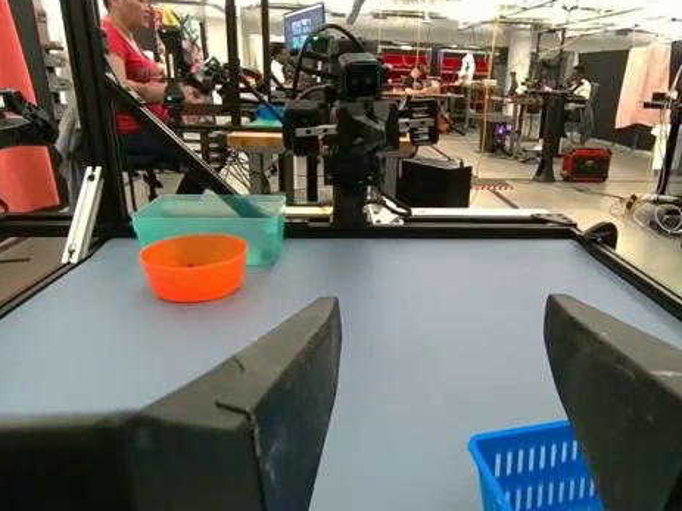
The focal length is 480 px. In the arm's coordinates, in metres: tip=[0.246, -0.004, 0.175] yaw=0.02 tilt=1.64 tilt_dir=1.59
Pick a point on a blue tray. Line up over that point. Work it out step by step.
Blue tray: pixel (535, 476)
Going straight down, the gripper lands: below the picture
Error right in the picture ≈ 0.078 m
Error up in the picture ≈ 0.123 m
Picture right, in the arm's axes = (cos(yaw), sin(yaw)) = (cos(0.02), sin(0.02)) = (1.000, 0.020)
Picture up, in the arm's axes = (-sin(yaw), cos(yaw)) = (-0.020, 1.000)
Move = error right * picture right + error up * picture up = 0.078 * (1.000, 0.020) + 0.123 * (-0.020, 1.000) = (0.076, 0.125) m
Target = tip + move = (0.246, -0.004) + (0.076, 0.125) = (0.322, 0.121) m
Distance to move = sqrt(0.076^2 + 0.125^2) = 0.146 m
Lined up before the move (within 0.02 m)? 0.146 >= 0.02, so no
